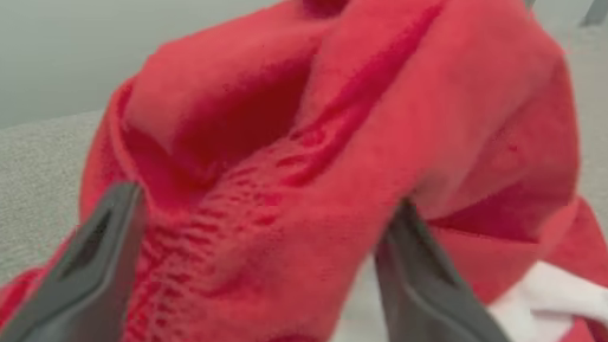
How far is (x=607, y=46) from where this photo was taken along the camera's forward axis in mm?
631

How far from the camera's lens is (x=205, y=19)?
68.5 cm

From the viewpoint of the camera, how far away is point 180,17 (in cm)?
66.0

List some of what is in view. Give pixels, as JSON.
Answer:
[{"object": "red clothing", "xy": [336, 83]}]

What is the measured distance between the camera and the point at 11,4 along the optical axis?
531 mm
